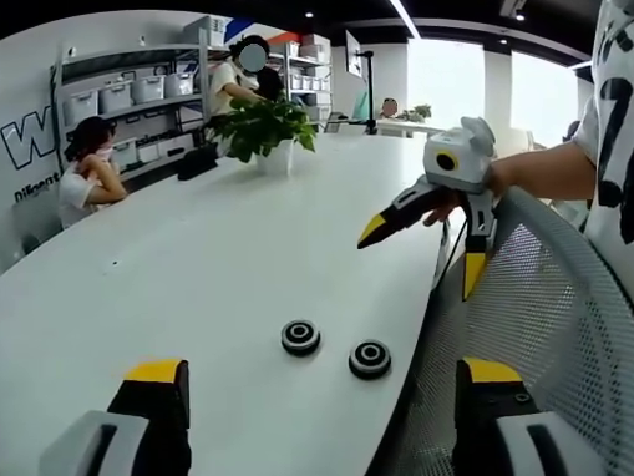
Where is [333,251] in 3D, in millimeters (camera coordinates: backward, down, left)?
(-466, 23, -28)

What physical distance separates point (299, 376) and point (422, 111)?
4129 mm

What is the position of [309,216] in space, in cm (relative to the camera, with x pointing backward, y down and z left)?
(-60.3, -5.0, 1.7)

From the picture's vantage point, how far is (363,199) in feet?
2.21

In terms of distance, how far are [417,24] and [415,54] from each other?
642 mm

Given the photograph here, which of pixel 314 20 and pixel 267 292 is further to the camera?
pixel 314 20

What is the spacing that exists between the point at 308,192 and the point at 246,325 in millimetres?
499

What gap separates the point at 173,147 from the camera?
2311 mm

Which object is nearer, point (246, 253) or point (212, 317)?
point (212, 317)

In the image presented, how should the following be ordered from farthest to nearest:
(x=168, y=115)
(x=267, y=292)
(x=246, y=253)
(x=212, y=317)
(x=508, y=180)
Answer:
(x=168, y=115) > (x=246, y=253) > (x=267, y=292) > (x=212, y=317) > (x=508, y=180)

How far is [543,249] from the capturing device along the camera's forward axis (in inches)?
6.95

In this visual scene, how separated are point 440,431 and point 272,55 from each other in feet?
12.60

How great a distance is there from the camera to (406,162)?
103.0 centimetres

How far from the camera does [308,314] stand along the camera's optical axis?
1.100 feet

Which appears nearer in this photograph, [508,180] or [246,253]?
[508,180]

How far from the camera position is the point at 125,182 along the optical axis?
1828 mm

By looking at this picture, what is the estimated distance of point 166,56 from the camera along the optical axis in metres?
1.89

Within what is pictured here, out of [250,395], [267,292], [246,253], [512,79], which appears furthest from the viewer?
[512,79]

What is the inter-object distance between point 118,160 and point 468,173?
253.8cm

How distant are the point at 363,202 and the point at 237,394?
53.1cm

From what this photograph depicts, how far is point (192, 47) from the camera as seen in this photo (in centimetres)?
185.5

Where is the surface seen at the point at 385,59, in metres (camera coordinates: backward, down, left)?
(-4.083, -3.430, -1.245)

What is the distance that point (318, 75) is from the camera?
396.6 centimetres
